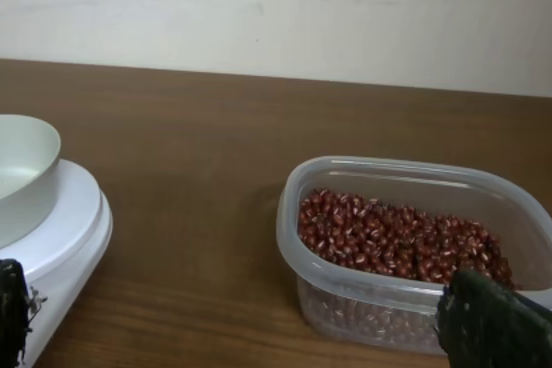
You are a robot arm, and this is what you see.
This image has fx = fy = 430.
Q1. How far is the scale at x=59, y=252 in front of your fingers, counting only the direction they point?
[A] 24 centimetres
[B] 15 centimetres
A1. [B]

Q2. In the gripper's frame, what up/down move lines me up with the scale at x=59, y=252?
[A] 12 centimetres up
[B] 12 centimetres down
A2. [B]

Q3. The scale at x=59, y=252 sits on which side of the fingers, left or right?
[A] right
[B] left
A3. [B]

